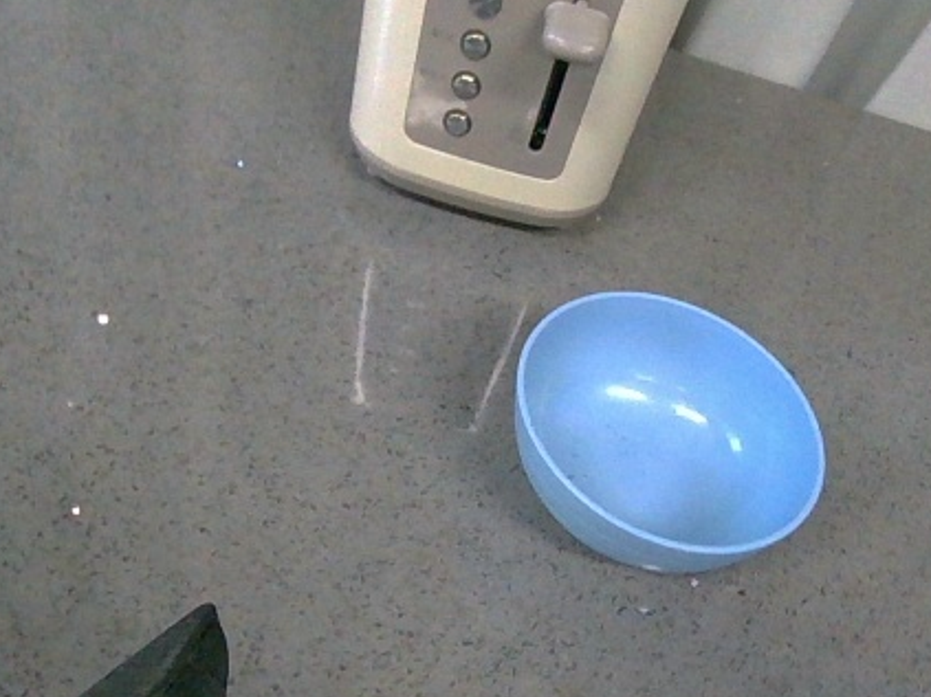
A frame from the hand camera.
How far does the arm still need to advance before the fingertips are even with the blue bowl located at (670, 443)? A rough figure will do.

About 29 centimetres along the axis.

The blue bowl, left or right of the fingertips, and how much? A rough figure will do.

7 centimetres to the right, roughly.

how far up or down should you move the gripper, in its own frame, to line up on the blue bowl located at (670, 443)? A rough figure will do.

It's 14 centimetres down in the gripper's frame.

